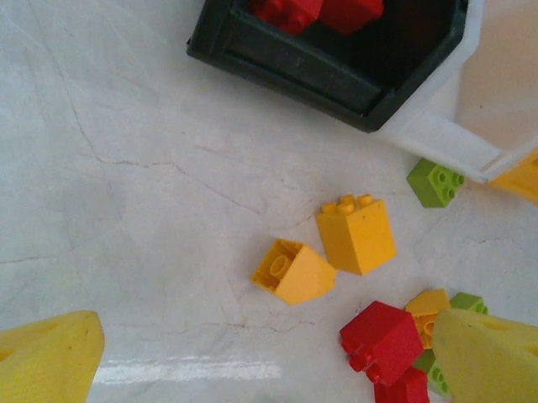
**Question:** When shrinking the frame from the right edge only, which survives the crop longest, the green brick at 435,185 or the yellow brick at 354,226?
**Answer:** the yellow brick

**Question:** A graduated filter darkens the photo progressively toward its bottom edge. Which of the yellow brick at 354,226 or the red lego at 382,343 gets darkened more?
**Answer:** the red lego

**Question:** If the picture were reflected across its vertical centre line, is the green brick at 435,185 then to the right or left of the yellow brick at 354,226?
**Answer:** left

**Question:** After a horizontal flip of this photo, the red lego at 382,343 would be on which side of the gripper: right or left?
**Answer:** left

